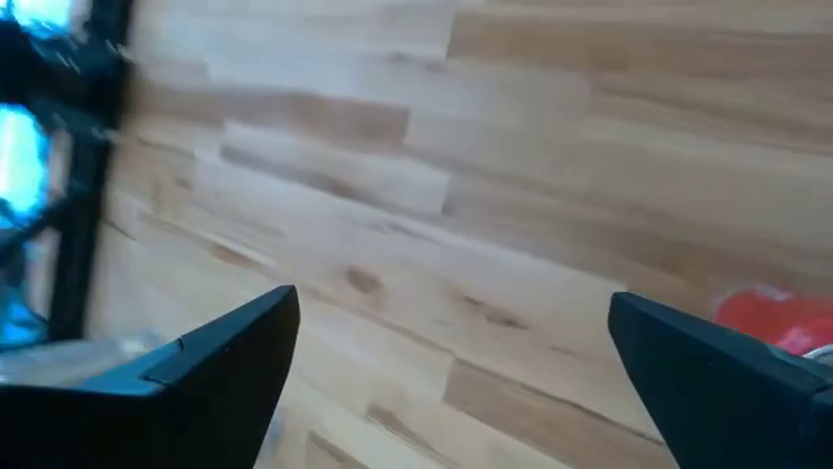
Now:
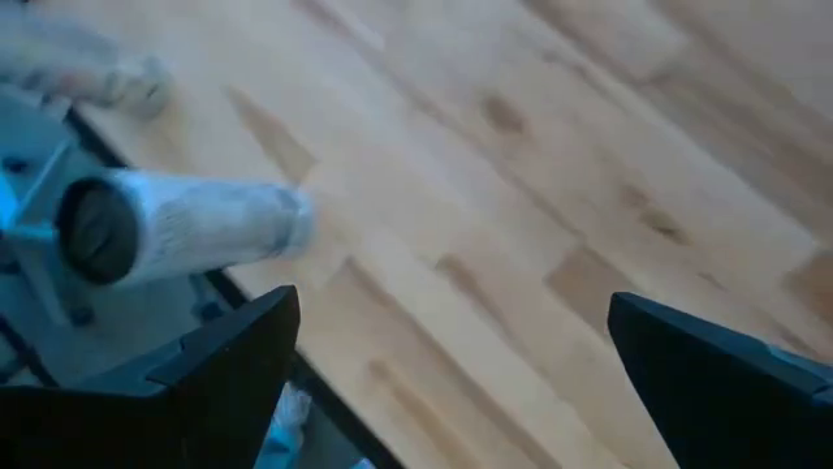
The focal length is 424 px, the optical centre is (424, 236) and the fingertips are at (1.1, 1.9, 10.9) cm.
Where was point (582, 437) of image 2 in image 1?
out of view
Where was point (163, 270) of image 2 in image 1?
out of view
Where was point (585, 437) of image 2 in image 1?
out of view
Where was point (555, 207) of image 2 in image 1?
[422, 336]
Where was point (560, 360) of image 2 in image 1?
[486, 467]
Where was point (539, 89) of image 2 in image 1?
[376, 251]
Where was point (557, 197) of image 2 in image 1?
[421, 327]
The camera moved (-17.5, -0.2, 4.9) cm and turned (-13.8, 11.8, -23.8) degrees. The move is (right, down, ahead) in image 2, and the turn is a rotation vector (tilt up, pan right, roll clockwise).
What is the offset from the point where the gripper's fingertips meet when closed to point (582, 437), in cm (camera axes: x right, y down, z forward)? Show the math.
Same point in image 1: out of view, so can't triangulate
Depth by eye: about 29.8 cm
Right of the camera: about 11.2 cm
Down from the camera: about 14.3 cm
Offset = (right, down, depth) - fingertips = (11.2, 14.3, 29.8) - (1.1, 1.9, 10.9) = (10.1, 12.4, 18.9) cm
Between the fingers? no
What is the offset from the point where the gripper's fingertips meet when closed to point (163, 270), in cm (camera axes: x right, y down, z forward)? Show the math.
Same point in image 1: out of view, so can't triangulate
Depth by eye: about 21.2 cm
Right of the camera: about -13.2 cm
Down from the camera: about 1.7 cm
Offset = (right, down, depth) - fingertips = (-13.2, 1.7, 21.2) - (1.1, 1.9, 10.9) = (-14.3, -0.2, 10.3) cm
Between the fingers? no
